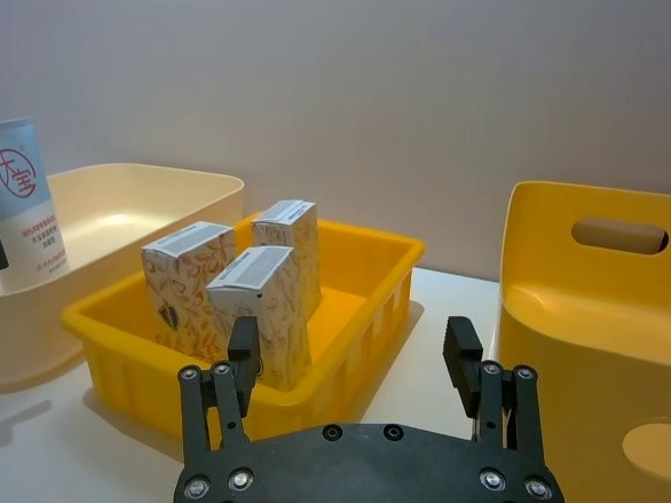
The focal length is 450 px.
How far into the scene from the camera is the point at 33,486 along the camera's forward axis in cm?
25.4

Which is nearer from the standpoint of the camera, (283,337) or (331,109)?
(283,337)

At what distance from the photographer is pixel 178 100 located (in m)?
0.566

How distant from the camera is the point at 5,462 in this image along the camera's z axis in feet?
0.877

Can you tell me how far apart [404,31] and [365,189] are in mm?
169

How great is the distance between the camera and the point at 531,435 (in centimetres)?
13.1

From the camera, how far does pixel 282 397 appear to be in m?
0.226

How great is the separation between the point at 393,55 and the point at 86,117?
45.8 centimetres

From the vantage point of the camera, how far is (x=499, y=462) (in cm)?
11.1

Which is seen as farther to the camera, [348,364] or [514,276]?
[514,276]

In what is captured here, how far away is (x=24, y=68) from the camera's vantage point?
64.4 centimetres

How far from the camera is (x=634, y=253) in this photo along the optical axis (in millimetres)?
430

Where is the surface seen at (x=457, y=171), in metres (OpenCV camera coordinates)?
(0.128, -0.084, 0.473)

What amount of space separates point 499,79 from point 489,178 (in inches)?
3.78

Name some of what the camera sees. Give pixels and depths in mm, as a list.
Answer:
- large deep yellow bin [599,312]: 446 mm
- light-blue-and-white tube [15,196]: 332 mm

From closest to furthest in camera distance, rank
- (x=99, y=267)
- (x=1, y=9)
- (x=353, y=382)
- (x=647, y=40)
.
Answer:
(x=353, y=382) < (x=99, y=267) < (x=647, y=40) < (x=1, y=9)

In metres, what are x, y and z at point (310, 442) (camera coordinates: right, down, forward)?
(-0.006, 0.049, 0.117)

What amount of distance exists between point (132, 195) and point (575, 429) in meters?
0.595
